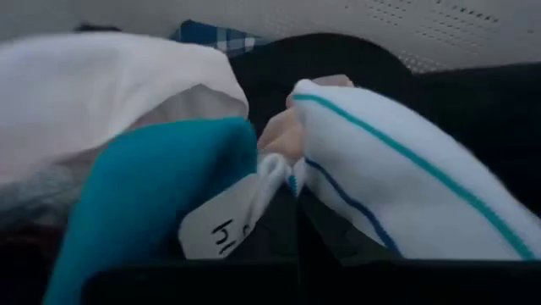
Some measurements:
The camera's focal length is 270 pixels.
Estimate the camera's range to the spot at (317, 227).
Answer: It's about 7.4 centimeters away.
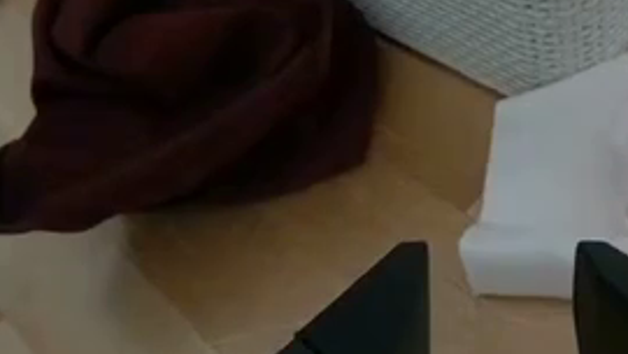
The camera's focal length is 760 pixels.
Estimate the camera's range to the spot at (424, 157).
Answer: It's about 27.2 centimeters away.
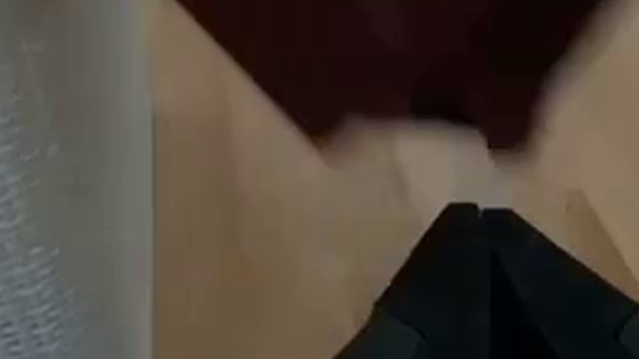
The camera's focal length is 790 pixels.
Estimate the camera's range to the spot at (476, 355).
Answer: It's about 6.6 centimeters away.
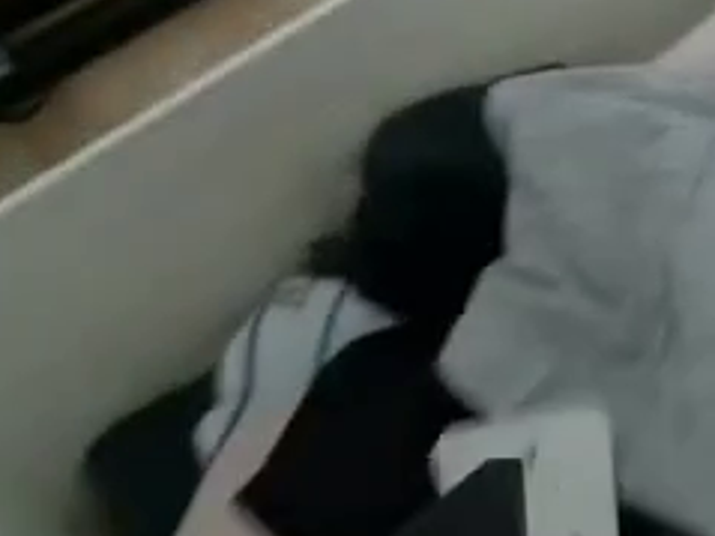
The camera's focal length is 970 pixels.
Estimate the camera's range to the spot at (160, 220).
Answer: It's about 27.5 centimeters away.
